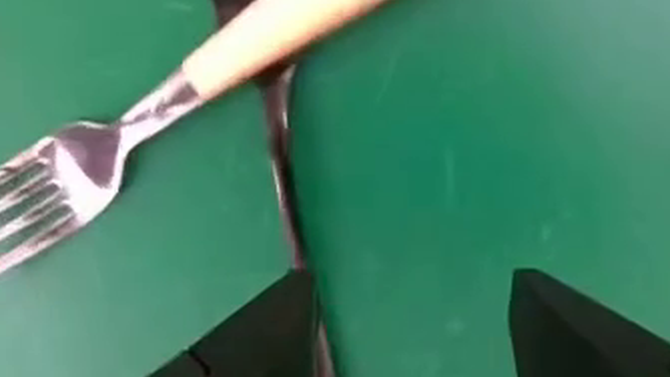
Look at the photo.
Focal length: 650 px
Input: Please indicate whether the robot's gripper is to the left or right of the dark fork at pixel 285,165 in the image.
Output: right
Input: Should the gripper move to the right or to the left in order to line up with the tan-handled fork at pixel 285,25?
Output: left
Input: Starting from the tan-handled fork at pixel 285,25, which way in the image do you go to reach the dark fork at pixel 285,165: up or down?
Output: down
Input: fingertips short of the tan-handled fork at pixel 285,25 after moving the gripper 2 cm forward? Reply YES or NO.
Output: YES
